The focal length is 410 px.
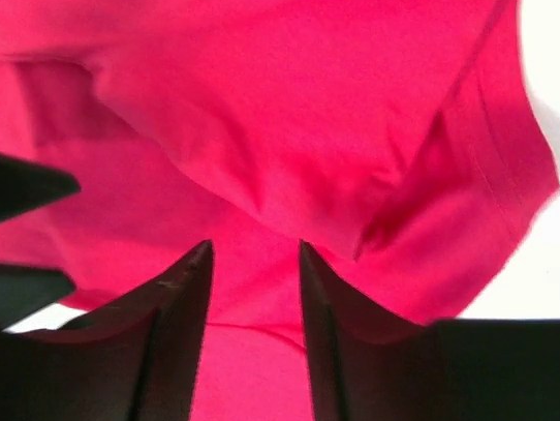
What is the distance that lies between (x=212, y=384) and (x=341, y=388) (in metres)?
0.240

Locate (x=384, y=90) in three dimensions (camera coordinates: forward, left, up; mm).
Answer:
(180, -47, 54)

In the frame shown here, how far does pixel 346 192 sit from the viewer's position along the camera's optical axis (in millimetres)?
186

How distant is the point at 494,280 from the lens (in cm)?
20.2

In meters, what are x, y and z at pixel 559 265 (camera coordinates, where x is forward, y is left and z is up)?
(0.190, -0.130, -0.025)

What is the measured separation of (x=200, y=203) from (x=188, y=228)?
19 millimetres

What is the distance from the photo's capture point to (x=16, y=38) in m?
0.234

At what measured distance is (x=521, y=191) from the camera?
16.6 centimetres

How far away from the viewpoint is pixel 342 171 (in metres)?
0.190

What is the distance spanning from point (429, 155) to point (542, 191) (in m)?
0.047

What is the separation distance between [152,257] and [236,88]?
0.407ft

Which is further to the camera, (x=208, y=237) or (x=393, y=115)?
(x=208, y=237)

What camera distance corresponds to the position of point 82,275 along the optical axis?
0.916 ft

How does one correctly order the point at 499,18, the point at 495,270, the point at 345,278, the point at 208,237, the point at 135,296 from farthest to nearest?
the point at 208,237
the point at 345,278
the point at 495,270
the point at 499,18
the point at 135,296

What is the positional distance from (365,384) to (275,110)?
0.538 feet

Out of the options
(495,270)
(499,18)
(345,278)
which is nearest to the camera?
(499,18)

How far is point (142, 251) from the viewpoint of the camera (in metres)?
0.262

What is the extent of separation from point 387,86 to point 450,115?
3.0 cm

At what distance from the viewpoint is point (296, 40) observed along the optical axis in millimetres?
187

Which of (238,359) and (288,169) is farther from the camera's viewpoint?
(238,359)

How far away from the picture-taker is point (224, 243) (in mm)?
241

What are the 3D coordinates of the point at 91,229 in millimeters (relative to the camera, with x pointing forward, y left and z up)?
(264, 124, -12)

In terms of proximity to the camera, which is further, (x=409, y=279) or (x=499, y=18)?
(x=409, y=279)
